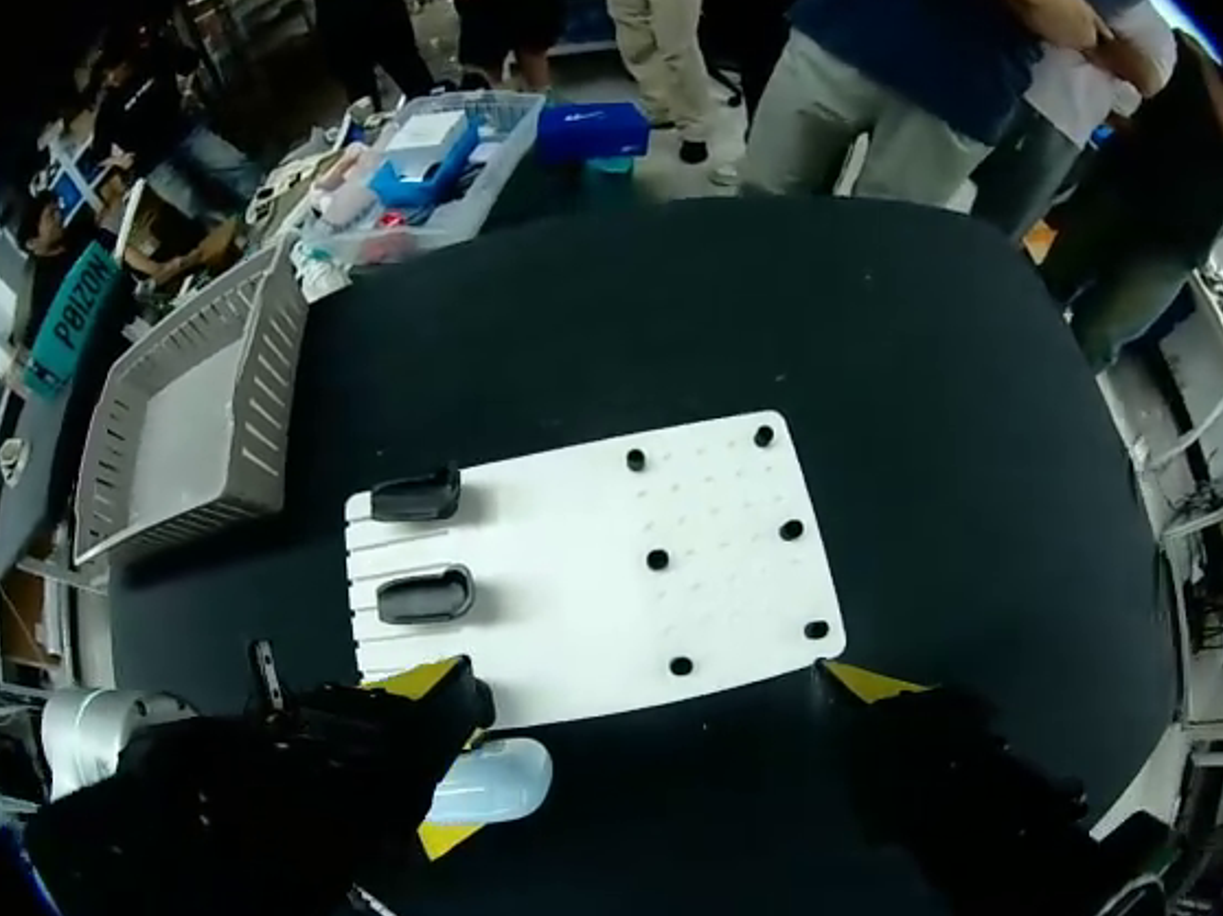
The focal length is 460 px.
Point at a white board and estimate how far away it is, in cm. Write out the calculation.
Pixel: (573, 634)
Opposite edges: (560, 449), (615, 713)
Span in pixels = √((615 - 560)² + (713 - 449)²) = 270 px
Actual span ≈ 15.9 cm
Depth = focal length × actual span / span in pixels = 460 × 15.9 / 270 = 27.1 cm
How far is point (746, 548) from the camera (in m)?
0.263
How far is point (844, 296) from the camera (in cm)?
33.2
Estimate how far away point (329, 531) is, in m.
0.274
